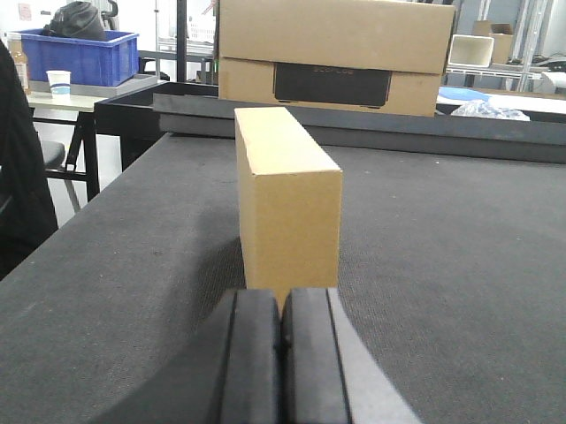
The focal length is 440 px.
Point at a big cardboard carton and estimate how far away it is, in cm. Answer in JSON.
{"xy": [331, 56], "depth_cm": 91.3}
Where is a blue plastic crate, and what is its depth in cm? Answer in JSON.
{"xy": [75, 56], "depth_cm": 150.2}
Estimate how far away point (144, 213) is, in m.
0.564
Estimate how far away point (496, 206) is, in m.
0.689
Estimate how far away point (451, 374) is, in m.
0.334
